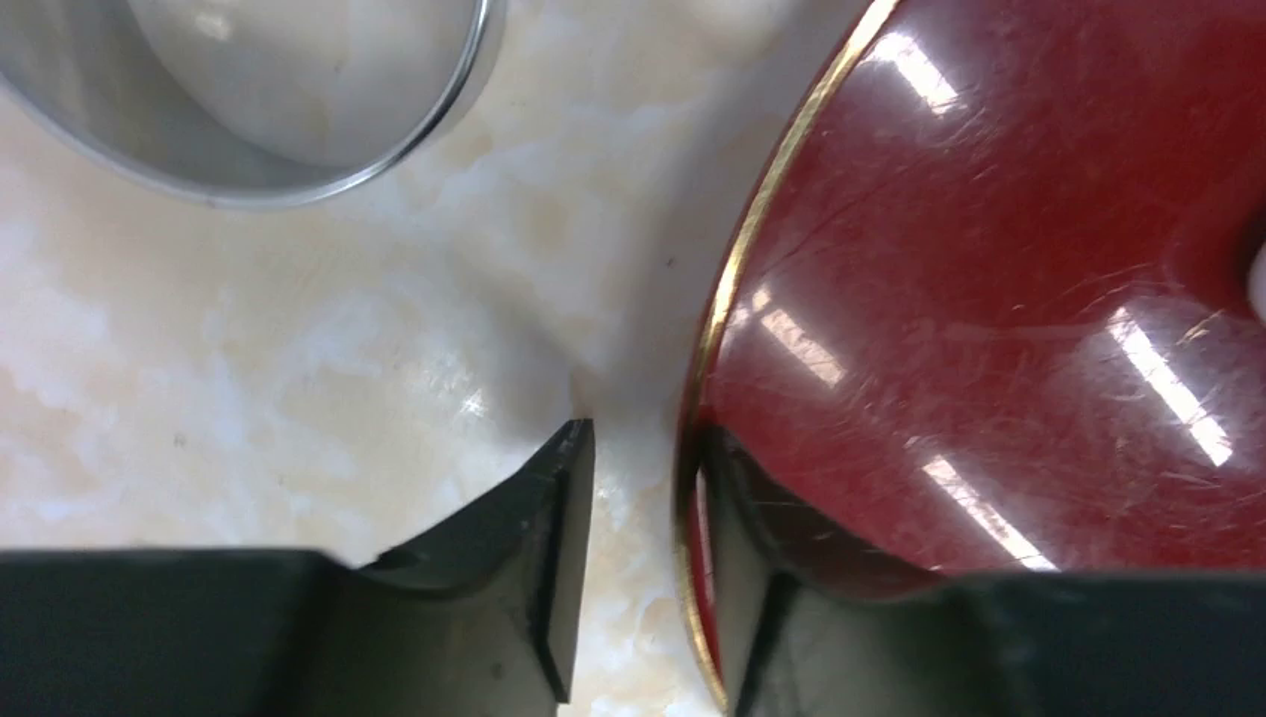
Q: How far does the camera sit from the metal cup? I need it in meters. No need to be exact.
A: 0.11 m.
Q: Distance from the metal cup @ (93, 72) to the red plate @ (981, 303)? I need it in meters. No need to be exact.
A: 0.18 m.
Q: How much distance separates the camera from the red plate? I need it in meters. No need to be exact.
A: 0.14 m.
